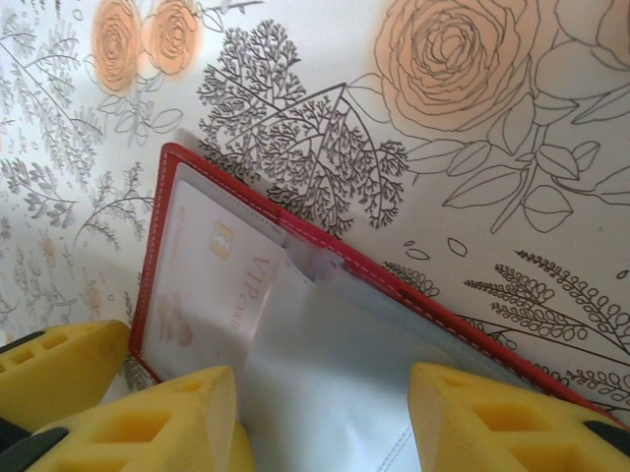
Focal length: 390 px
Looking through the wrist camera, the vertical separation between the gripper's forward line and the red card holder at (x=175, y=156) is 0.04 metres up.
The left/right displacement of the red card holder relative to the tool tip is 0.05 metres left.
